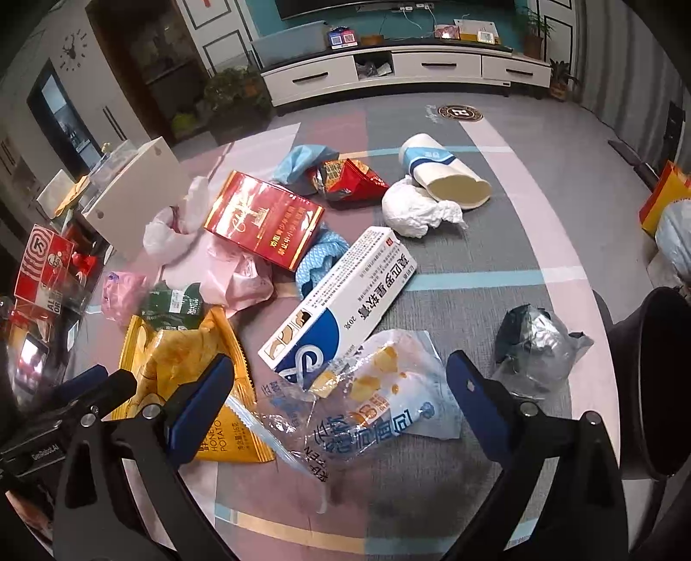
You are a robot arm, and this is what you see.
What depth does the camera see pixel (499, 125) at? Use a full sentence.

The camera is separated from pixel (499, 125) by 105.3 cm.

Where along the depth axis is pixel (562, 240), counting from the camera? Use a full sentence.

The picture puts pixel (562, 240) at a depth of 19.8 cm.

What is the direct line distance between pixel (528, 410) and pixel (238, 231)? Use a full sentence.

The distance from pixel (528, 410) to pixel (238, 231) is 21.0 cm.

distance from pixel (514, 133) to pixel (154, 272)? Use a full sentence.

Between pixel (514, 133) and pixel (154, 272), the distance is 153.7 cm.

